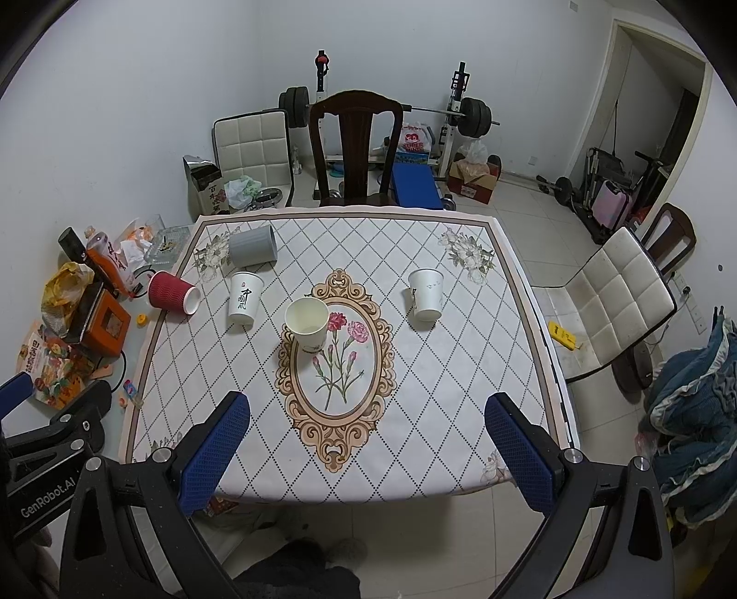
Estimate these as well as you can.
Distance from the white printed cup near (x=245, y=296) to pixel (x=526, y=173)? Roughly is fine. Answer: Looks like 3064 millimeters.
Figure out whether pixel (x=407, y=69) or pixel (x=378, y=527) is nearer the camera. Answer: Pixel (x=378, y=527) is the nearer one.
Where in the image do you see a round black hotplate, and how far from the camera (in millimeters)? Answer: I can't spot any round black hotplate.
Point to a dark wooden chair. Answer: (x=355, y=152)
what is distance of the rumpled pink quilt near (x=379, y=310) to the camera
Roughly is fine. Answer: I don't see any rumpled pink quilt in this image.
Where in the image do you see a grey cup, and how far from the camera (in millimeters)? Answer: (x=252, y=247), 581 millimeters
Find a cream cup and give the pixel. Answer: (x=307, y=324)
